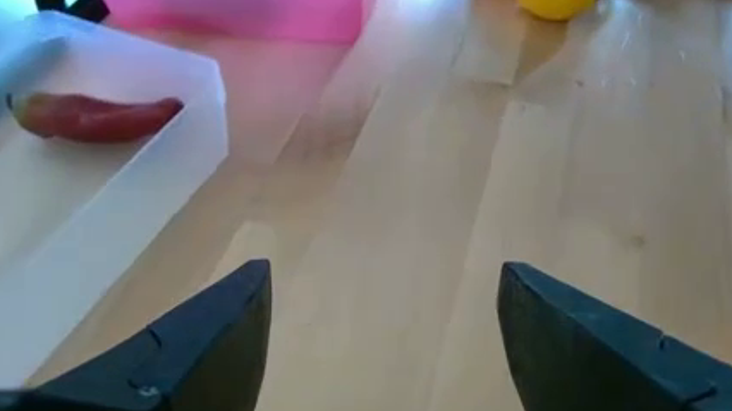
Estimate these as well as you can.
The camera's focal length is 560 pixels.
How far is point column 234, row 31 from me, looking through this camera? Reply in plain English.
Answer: The range from the camera to point column 234, row 31 is 47.6 centimetres.
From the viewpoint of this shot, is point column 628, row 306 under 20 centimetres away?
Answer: no
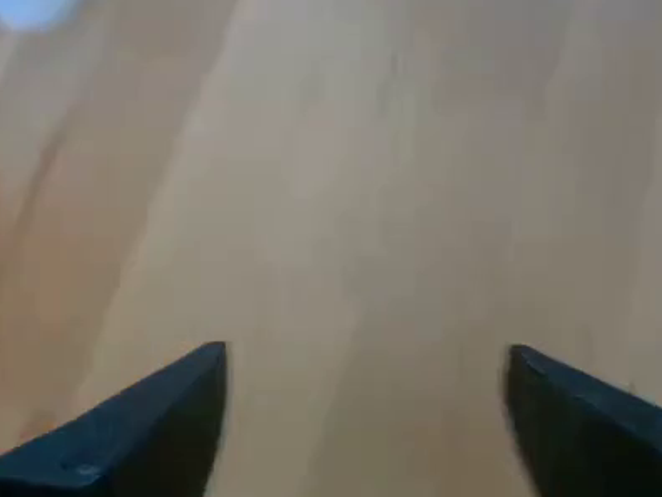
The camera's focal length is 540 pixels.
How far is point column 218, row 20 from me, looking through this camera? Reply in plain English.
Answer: The range from the camera to point column 218, row 20 is 23.6 centimetres.
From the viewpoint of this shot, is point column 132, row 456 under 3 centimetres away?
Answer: no
